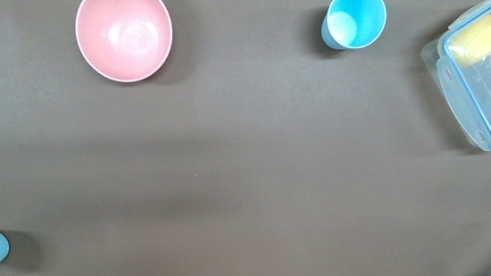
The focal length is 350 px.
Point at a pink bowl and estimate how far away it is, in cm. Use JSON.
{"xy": [124, 28], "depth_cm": 50.6}
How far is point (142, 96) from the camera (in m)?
0.541
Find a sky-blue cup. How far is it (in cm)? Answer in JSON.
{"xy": [356, 17], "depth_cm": 50.2}
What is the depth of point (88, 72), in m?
0.534
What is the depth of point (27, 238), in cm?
59.4
